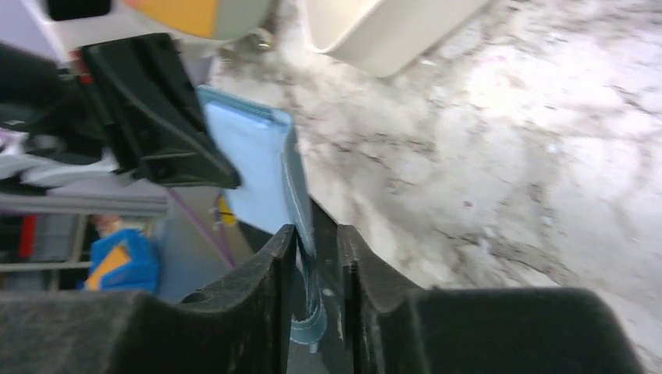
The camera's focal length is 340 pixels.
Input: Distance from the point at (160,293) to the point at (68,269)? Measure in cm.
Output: Approximately 175.2 cm.
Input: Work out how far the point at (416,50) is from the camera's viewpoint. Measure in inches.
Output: Maybe 11.2 in.
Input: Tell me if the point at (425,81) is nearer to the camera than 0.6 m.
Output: Yes.
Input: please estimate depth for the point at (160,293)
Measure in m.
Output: Looks like 0.774 m.
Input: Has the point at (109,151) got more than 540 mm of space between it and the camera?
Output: No.
